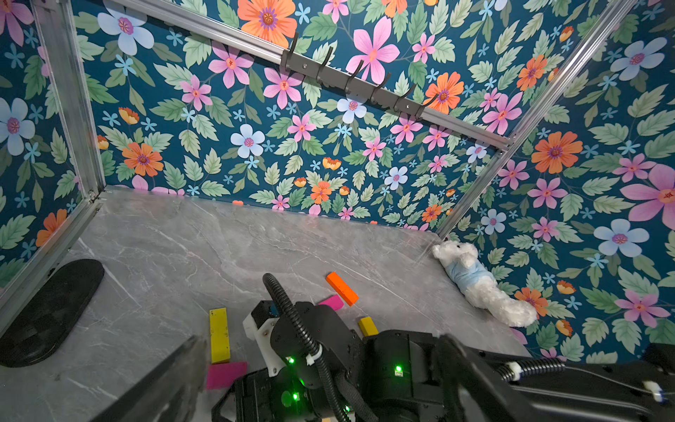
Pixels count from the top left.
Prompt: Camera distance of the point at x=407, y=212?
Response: I'd say 909 millimetres.

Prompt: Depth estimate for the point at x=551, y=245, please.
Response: The point at x=551, y=245 sits about 693 millimetres away.

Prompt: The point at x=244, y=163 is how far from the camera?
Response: 659 millimetres from the camera.

